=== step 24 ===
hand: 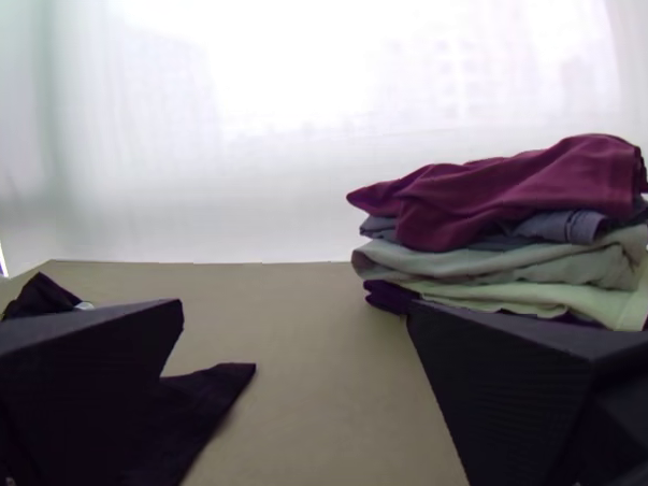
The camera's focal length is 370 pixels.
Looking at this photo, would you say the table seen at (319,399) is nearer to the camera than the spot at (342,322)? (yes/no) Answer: Yes.
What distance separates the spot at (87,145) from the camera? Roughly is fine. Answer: About 0.72m.
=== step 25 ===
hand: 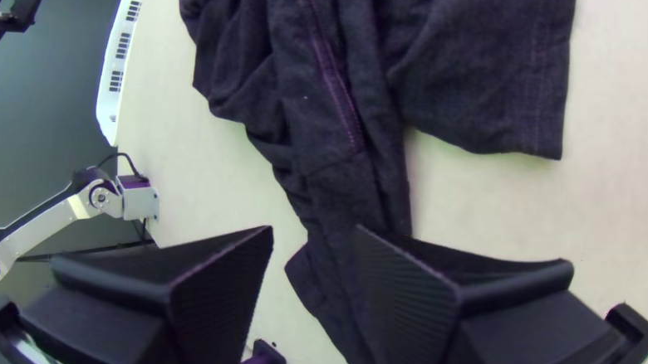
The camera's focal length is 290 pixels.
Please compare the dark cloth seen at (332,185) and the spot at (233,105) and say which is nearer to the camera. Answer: The dark cloth seen at (332,185).
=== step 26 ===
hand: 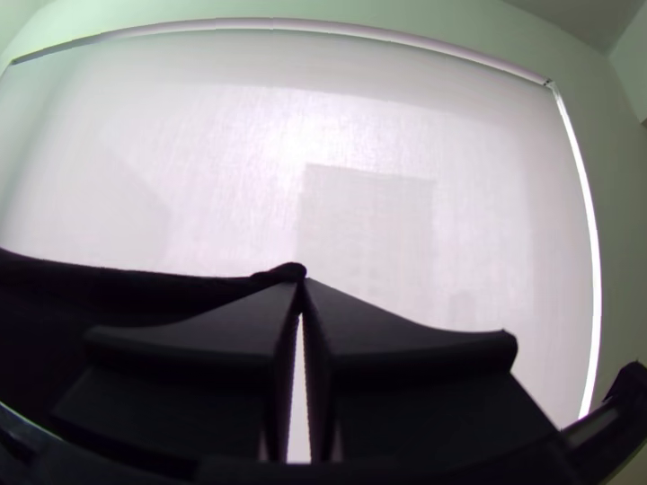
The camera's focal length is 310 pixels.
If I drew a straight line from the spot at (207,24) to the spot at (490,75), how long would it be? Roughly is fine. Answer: About 0.69m.
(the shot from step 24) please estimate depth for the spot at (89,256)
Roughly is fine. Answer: About 0.82m.
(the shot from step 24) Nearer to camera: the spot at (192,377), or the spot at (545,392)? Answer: The spot at (545,392).
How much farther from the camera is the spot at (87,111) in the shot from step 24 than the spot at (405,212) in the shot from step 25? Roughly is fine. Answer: 0.52m.
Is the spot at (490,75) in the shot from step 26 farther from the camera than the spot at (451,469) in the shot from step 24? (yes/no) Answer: Yes.
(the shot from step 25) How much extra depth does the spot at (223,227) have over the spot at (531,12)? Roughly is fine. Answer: About 0.20m.
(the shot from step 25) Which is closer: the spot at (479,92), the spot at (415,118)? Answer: The spot at (479,92).
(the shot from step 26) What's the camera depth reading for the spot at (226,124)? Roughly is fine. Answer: About 0.51m.
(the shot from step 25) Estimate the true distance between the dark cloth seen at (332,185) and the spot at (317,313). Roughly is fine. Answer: About 0.11m.
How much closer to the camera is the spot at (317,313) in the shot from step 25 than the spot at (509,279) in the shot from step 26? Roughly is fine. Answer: 0.27m.
